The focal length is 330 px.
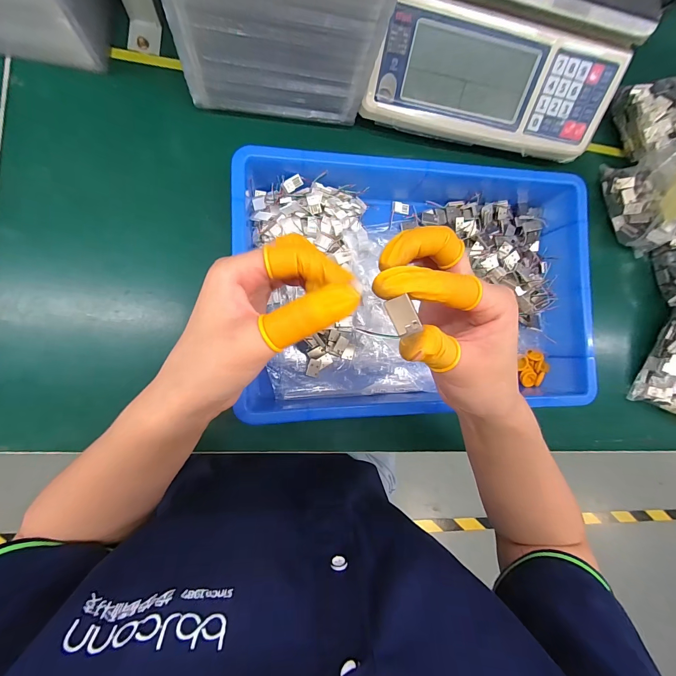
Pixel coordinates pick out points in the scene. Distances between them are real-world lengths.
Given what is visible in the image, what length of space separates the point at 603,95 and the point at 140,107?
1.616 ft

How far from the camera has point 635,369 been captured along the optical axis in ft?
1.417

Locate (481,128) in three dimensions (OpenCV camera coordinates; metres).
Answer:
(0.161, -0.236, 0.373)

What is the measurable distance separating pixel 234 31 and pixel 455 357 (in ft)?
0.994

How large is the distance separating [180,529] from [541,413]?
0.447 metres

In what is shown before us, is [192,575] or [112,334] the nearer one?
[192,575]

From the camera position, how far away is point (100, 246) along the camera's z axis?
319mm

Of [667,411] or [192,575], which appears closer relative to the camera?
[192,575]

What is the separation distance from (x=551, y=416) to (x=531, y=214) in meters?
0.263

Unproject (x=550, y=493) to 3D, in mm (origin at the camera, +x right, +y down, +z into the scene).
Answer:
(177, 129, 275)

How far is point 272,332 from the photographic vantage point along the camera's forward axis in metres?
0.153

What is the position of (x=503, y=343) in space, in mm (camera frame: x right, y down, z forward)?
(93, 3, 186)

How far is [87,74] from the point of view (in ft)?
1.082

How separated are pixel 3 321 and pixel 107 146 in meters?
0.192

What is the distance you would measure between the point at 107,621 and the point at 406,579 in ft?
0.553

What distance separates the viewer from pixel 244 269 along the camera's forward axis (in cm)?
17.7

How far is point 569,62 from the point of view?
13.43 inches

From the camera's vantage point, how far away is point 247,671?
0.490 feet

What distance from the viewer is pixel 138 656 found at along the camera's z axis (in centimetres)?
15.3

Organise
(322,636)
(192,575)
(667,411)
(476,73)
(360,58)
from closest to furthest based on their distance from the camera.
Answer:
1. (322,636)
2. (192,575)
3. (360,58)
4. (476,73)
5. (667,411)

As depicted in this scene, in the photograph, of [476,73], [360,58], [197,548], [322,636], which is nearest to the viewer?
[322,636]

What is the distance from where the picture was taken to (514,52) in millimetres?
336
